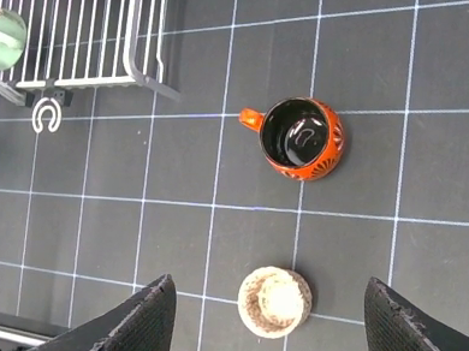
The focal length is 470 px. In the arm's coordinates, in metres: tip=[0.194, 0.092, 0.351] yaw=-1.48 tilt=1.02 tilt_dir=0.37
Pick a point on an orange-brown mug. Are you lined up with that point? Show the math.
Orange-brown mug: at (301, 131)
Going straight down, the gripper lands at: (417, 278)
Error right in the image ≈ -0.112 m
Error up in the image ≈ 0.152 m
Image right, in the arm's axes = (cos(yaw), sin(yaw)) = (cos(-1.48), sin(-1.48)) = (0.091, -0.996)
Image up, in the arm's axes = (-sin(yaw), cos(yaw)) = (0.996, 0.091)
Move = error right * image right + error up * image up = -0.112 * (0.091, -0.996) + 0.152 * (0.996, 0.091) = (0.141, 0.125) m
Goal = tip + move = (0.194, 0.092) + (0.141, 0.125) = (0.335, 0.217) m
Distance to move = sqrt(0.141^2 + 0.125^2) = 0.188 m
Lined up (within 0.02 m)? 0.188 >= 0.02, so no
